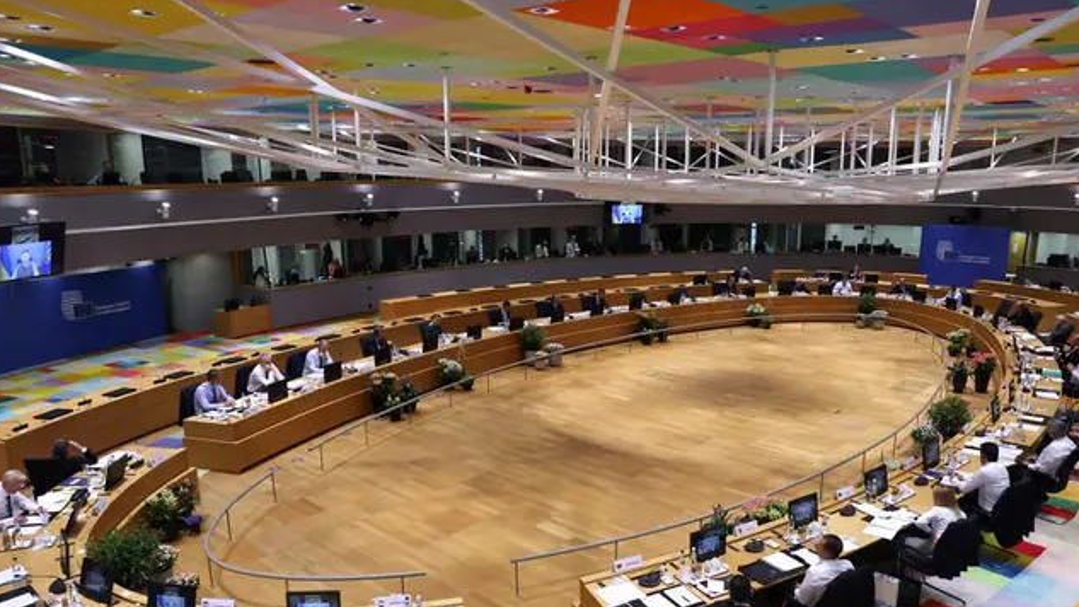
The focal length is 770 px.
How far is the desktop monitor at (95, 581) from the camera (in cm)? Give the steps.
Edge pixels: (94, 559), (94, 601)
Actual size: about 33.4 cm
Apparent size = 601 - 559 = 42 px
Depth = focal length * actual size / apparent size = 770 * 33.4 / 42 = 612.3 cm
